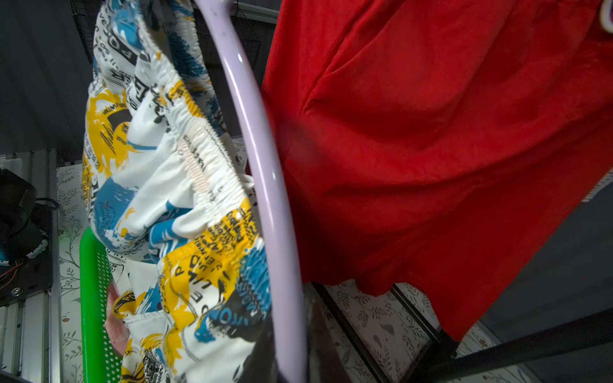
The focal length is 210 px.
- Where along the depth axis is pixel (x=414, y=122), counting from the camera? Give it in cm. No need to be exact.
- Around 23 centimetres
- how about pixel (x=365, y=80), is it farther than 38 centimetres from the camera
True or false?
- False
- camera to pixel (x=74, y=136) distance pls
Give it in cm. No need to be exact.
- Around 59 centimetres
- Can you estimate how far pixel (x=81, y=272) is from pixel (x=409, y=201)? Give it in cm. No need to be exact.
- Around 47 centimetres
- what depth is pixel (x=409, y=201) at
Give it in cm. No need to be exact.
- Around 28 centimetres
